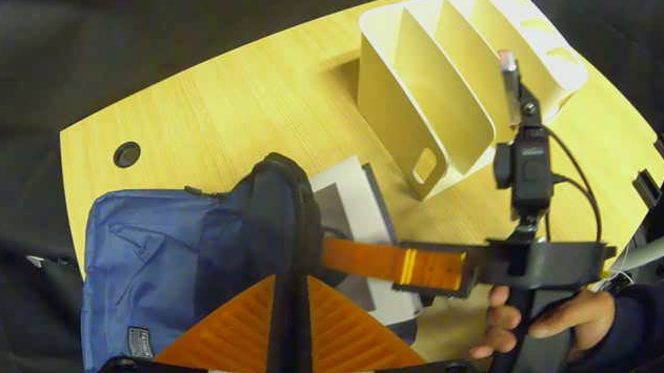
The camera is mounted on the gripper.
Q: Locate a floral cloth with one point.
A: I don't see a floral cloth.
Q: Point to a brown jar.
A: I don't see the brown jar anywhere in the frame.
Q: Point to the light wooden table, then give the depth in centimetres.
A: (242, 98), 58.4 centimetres
